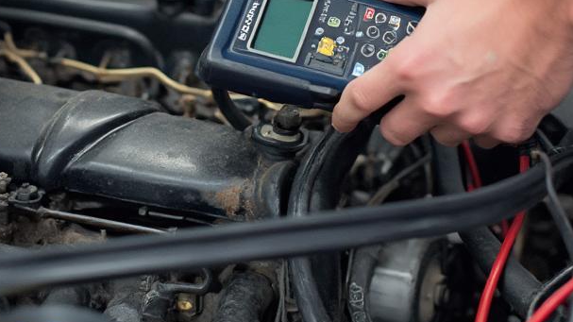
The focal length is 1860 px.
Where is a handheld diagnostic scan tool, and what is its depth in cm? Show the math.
Position in the image: (298, 38)
Opposite edges: (207, 47), (416, 25)
Apparent size = sqrt((416 - 207)**2 + (47 - 25)**2) = 210 px
Actual size ~ 14.7 cm
Depth = focal length * actual size / apparent size = 1860 * 14.7 / 210 = 130.2 cm
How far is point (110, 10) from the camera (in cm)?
157.8
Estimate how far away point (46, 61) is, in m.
1.539
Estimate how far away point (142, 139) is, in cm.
133.4
